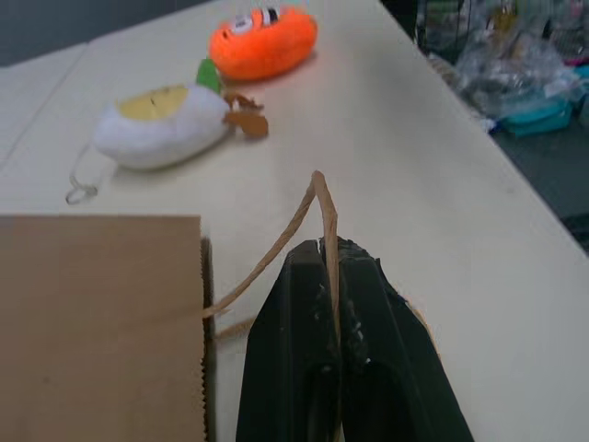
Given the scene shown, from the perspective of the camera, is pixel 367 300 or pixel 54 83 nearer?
pixel 367 300

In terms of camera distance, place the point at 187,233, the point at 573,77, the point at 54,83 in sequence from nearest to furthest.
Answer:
the point at 187,233 < the point at 54,83 < the point at 573,77

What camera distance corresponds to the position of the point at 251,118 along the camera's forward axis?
254mm

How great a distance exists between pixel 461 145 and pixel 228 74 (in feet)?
0.663

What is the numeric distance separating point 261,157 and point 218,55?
0.119 m

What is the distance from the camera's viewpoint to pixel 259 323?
0.069 m

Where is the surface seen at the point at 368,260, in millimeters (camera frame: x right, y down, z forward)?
(15, 8, 77)

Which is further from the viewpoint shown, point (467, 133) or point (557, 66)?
point (557, 66)

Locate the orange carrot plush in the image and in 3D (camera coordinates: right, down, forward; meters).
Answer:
[264,40], at (-0.025, -0.147, 0.288)

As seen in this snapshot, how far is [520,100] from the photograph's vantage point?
992mm

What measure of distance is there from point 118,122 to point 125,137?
0.013 metres

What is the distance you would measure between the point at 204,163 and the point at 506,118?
103.3 centimetres

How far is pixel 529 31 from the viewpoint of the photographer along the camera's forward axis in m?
1.098

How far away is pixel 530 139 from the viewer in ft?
3.240

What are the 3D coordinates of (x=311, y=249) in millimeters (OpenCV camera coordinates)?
(3, 6, 80)

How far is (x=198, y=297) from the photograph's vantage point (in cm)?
15.6

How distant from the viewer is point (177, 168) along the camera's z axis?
0.257 metres

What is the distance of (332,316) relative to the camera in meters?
0.063
